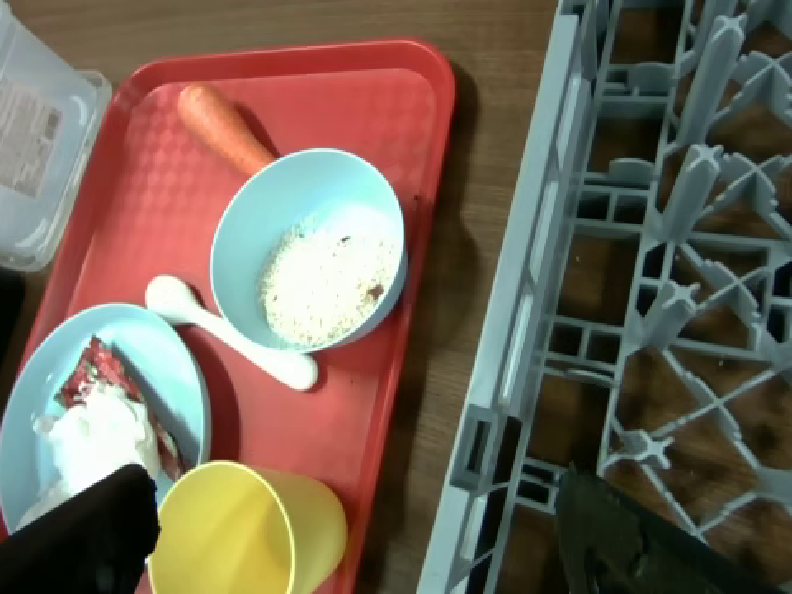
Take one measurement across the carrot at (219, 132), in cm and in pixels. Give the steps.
True size ≈ 3.2 cm
Edges: (206, 146), (238, 114)
Apparent size = √((238 - 206)² + (146 - 114)²) = 45 px
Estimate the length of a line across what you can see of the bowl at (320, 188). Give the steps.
True size ≈ 11.4 cm
Edges: (212, 259), (402, 243)
Apparent size = √((402 - 212)² + (259 - 243)²) = 191 px
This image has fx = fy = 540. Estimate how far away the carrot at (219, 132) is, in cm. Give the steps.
Depth = focal length · true size / apparent size = 540 · 3.2 / 45 = 38.4 cm
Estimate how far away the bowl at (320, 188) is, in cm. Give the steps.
Depth = focal length · true size / apparent size = 540 · 11.4 / 191 = 32.2 cm
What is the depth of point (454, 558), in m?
0.181
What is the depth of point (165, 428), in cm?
34.9
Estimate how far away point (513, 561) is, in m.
0.256
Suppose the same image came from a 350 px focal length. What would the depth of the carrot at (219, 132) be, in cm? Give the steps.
Depth = focal length · true size / apparent size = 350 · 3.2 / 45 = 24.9 cm
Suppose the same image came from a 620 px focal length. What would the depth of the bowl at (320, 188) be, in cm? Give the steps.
Depth = focal length · true size / apparent size = 620 · 11.4 / 191 = 37.0 cm
